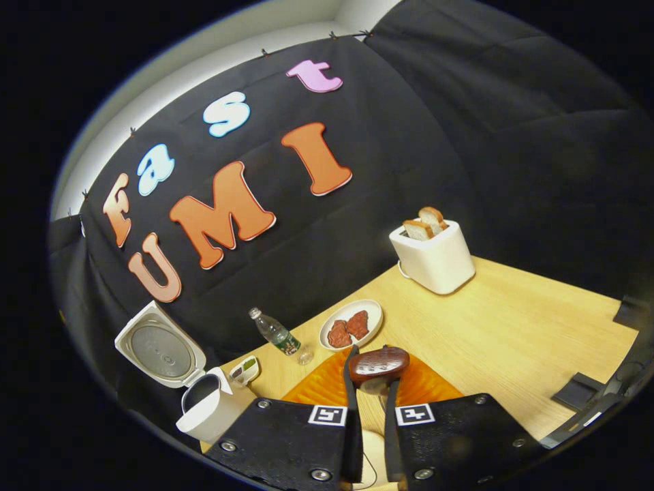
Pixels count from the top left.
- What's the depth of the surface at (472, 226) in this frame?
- 29.7 inches.
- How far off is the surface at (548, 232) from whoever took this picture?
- 17.5 inches.
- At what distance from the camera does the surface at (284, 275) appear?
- 30.8 inches.
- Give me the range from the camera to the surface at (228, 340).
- 31.8 inches.
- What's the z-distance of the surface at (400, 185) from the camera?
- 30.1 inches.
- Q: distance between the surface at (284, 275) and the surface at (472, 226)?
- 31.0 inches.
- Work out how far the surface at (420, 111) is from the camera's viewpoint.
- 26.1 inches.
